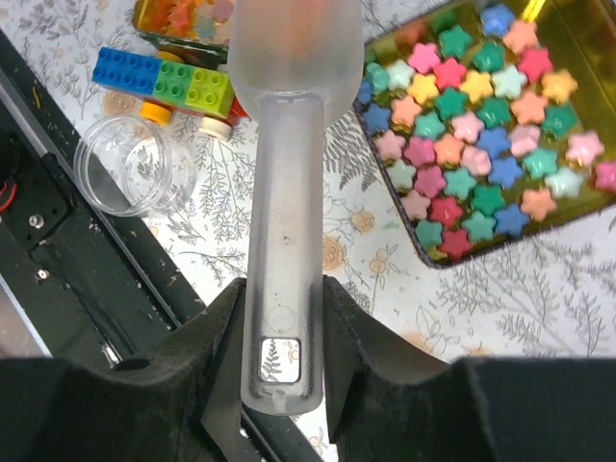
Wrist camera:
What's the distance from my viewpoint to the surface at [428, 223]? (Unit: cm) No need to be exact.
~32 cm
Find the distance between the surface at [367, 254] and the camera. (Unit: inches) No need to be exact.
~14 in
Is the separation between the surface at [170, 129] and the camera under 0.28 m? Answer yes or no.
no
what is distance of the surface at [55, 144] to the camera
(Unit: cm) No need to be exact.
~42 cm
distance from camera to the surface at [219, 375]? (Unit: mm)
~77 mm
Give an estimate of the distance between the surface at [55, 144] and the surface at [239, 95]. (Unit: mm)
~340 mm
